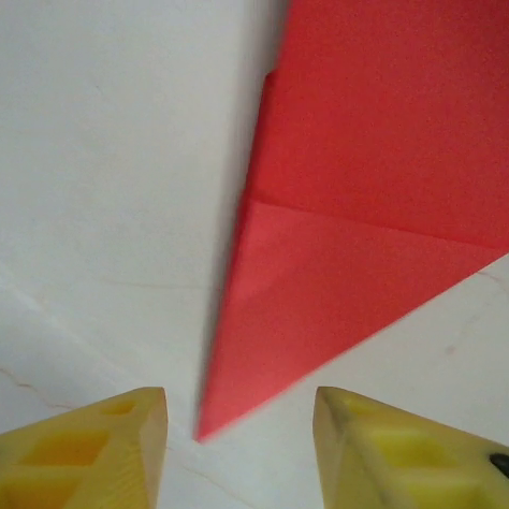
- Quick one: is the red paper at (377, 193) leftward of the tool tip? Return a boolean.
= false
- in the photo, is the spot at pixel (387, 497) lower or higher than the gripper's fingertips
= lower
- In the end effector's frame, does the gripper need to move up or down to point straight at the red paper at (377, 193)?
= up
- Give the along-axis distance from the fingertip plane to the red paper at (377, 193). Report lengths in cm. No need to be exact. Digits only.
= 9
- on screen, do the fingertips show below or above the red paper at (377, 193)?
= below
